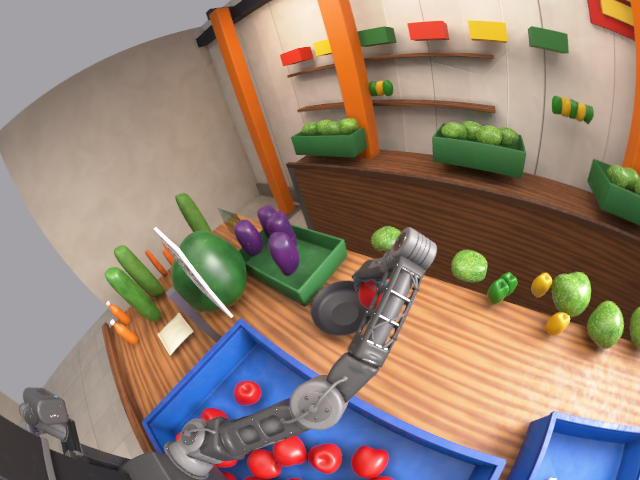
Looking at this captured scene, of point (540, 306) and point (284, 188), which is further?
point (284, 188)

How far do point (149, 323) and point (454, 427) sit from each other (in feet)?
5.616

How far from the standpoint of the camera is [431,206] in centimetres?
153.4

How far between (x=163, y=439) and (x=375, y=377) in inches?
34.79

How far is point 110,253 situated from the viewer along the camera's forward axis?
90.82 inches

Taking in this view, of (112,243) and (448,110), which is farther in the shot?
(112,243)

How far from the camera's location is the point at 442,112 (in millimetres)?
1604

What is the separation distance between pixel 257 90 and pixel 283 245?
2.538 metres

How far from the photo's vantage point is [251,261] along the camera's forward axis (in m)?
1.450

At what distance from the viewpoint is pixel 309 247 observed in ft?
4.661

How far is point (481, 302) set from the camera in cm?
88.1

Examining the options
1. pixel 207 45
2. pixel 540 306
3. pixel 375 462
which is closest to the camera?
pixel 375 462

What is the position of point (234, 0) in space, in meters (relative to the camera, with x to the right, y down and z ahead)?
(-1.013, -2.837, 1.728)

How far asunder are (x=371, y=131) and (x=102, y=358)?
4.096m

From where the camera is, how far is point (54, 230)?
1.612 m

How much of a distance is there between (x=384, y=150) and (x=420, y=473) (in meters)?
2.181

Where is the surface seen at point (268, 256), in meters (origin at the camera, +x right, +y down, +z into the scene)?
(-0.313, 0.100, 1.448)

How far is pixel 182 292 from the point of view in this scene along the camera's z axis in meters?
0.988

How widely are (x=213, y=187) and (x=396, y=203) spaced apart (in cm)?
277.5

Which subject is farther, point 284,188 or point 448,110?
point 284,188

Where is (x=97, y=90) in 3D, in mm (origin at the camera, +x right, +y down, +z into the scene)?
(-2631, -1768, 1586)

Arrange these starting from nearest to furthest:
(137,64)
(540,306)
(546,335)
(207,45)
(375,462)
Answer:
(375,462) < (546,335) < (540,306) < (137,64) < (207,45)

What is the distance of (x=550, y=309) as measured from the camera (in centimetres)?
125.2
